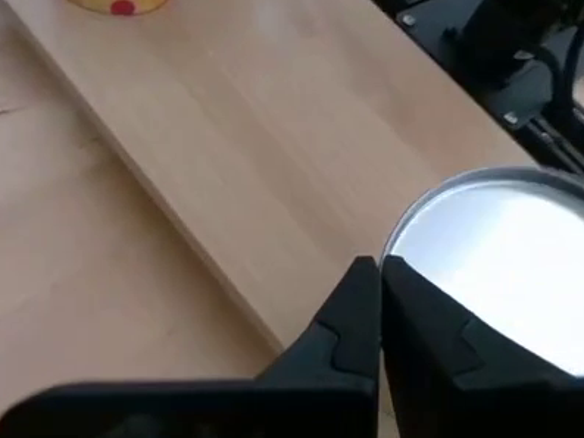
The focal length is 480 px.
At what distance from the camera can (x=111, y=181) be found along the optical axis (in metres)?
0.252

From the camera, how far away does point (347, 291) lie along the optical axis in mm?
85

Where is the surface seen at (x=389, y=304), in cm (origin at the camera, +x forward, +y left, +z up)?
(8.6, -1.8, -1.6)

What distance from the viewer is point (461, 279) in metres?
0.110

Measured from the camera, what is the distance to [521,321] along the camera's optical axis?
4.22 inches

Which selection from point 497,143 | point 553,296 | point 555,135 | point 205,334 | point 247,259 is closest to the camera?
point 553,296

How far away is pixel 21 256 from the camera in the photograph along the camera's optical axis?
224mm

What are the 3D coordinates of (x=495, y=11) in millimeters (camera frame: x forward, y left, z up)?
(318, -143, 147)

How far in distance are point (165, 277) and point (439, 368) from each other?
191 millimetres

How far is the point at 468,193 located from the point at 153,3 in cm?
20.8

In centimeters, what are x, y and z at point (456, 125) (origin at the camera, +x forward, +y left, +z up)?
(27.6, -9.9, 5.6)

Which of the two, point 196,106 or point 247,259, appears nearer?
point 247,259

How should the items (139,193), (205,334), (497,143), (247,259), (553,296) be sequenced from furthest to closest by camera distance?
1. (497,143)
2. (139,193)
3. (205,334)
4. (247,259)
5. (553,296)

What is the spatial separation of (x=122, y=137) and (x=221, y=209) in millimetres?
54

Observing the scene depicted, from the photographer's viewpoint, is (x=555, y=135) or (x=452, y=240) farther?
(x=555, y=135)

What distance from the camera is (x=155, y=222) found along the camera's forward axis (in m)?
0.247

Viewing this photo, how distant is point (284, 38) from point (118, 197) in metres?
0.127

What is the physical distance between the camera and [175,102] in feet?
0.758

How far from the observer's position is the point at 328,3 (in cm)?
29.8

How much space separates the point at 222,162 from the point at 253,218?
31mm

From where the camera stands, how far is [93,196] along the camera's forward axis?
0.246 metres

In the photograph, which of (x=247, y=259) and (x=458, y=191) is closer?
(x=458, y=191)

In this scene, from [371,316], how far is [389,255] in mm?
37
